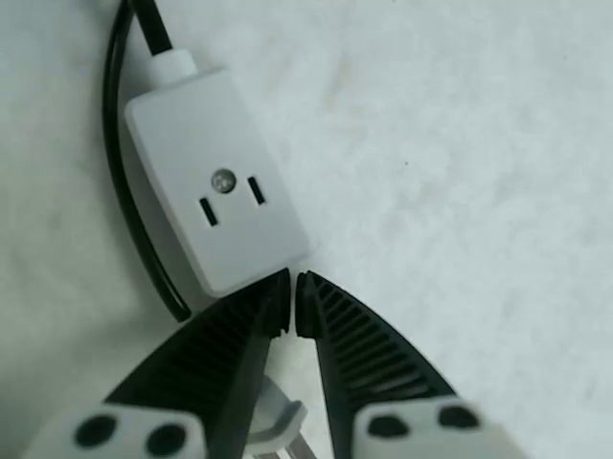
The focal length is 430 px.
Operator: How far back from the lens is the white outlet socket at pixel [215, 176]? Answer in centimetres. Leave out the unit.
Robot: 10.9
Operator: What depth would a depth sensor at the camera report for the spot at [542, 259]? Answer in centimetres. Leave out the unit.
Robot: 14.1
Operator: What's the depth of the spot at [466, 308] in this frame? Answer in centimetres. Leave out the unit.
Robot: 13.6
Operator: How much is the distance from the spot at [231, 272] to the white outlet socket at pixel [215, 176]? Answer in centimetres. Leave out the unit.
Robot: 2.5
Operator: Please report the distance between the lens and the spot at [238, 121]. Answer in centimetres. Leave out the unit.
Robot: 10.9
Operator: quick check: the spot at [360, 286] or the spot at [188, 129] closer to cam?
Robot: spot at [188, 129]
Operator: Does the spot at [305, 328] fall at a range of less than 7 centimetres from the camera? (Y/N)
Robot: N.
